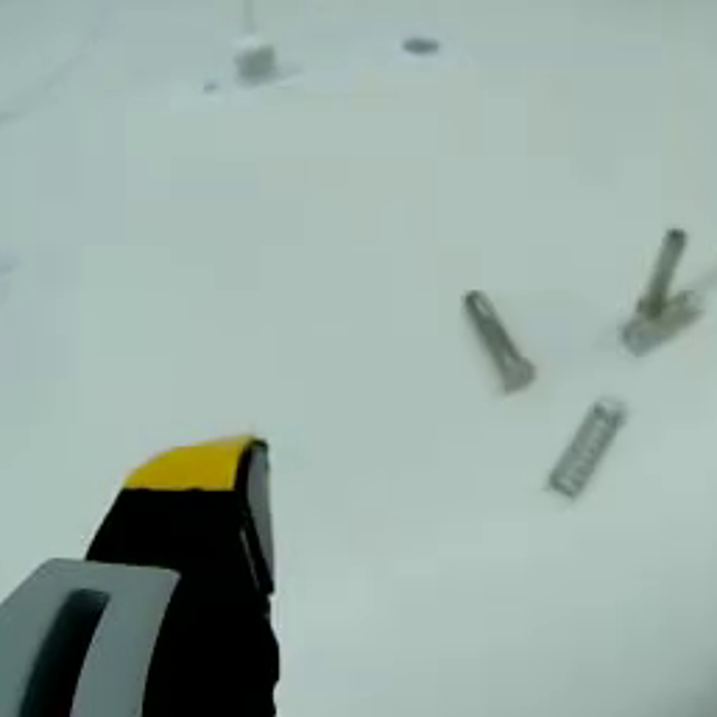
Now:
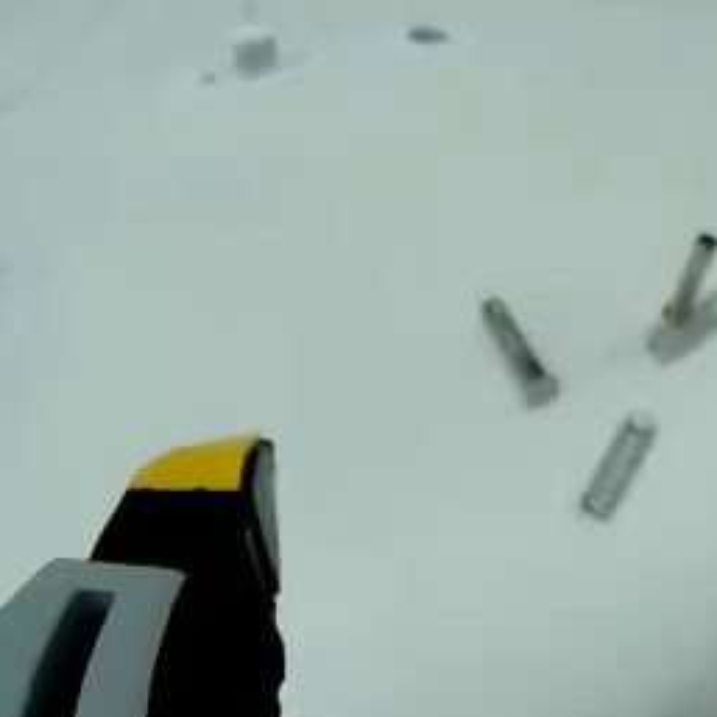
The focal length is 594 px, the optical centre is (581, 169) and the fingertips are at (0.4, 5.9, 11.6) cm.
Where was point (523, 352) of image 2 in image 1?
[501, 343]
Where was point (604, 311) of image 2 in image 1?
[580, 305]
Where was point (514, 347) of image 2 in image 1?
[493, 338]
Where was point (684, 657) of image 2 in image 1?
[652, 637]
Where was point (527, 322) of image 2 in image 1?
[506, 314]
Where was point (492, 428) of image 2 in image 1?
[468, 414]
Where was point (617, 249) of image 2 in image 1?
[595, 247]
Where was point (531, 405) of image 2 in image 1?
[506, 392]
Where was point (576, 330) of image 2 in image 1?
[552, 323]
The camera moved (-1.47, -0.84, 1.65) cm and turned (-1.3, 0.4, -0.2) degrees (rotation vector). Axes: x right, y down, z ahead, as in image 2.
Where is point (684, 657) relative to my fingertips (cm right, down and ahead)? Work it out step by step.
Same point in image 1: (652, 637)
Lens distortion: too large to triangulate
Depth: about 16.7 cm
Right of the camera: about 3.9 cm
Down from the camera: about 18.6 cm
From the fingertips = (right, down, depth) - fingertips = (3.9, 18.6, 16.7) - (0.4, 5.9, 11.6) = (3.5, 12.7, 5.1) cm
Between the fingers? no
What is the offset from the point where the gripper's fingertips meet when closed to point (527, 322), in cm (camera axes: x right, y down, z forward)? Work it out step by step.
Same point in image 1: (506, 314)
Lens distortion: small
Without the rotation = (506, 314) rotated by (1.3, -0.4, 0.2) degrees = (502, 300)
Shift in x = 502 - 527 = -25 px
Pixels from centre = 502 - 581 = -79 px
Depth = (focal length * move right - pixels from centre * move ahead) / shift = (594 * (-1.47) - (-79) * 1.65) / (-25) = (-873.18 - (-130.35)) / (-25) = -742.83 / (-25) = 29.7 cm
Right of the camera: about -2.8 cm
Down from the camera: about 7.8 cm
From the fingertips = (right, down, depth) - fingertips = (-2.8, 7.8, 29.7) - (0.4, 5.9, 11.6) = (-3.2, 1.9, 18.1) cm
Between the fingers? no
